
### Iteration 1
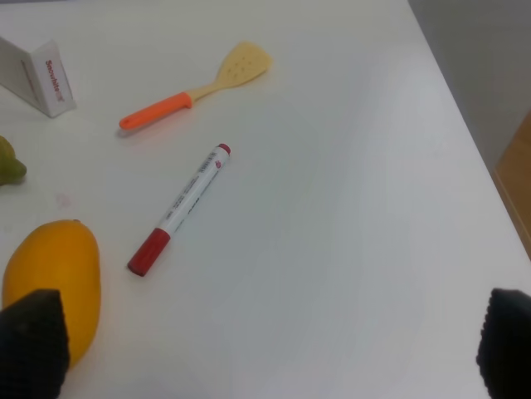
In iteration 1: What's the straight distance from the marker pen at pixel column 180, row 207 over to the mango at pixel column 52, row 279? 11.8 cm.

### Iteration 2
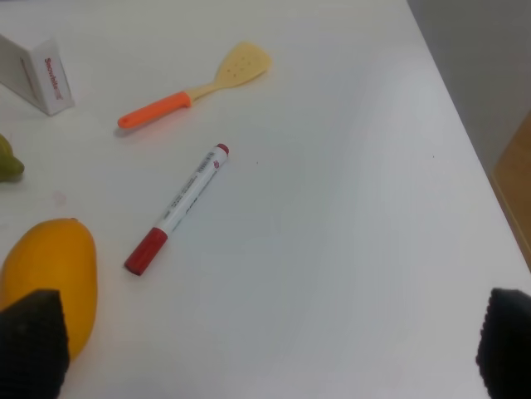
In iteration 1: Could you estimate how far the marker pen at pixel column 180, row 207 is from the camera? 41.8 cm.
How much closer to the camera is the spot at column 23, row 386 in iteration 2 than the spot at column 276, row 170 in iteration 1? 36.8 cm.
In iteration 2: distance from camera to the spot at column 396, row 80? 56.2 cm.
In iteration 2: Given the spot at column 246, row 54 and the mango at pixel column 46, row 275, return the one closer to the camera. The mango at pixel column 46, row 275.
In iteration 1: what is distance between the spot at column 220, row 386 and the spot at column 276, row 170 20.0 cm.
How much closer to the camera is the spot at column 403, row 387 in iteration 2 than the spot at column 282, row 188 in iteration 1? 10.3 cm.
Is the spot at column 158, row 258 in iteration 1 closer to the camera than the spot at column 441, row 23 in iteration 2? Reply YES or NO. YES.
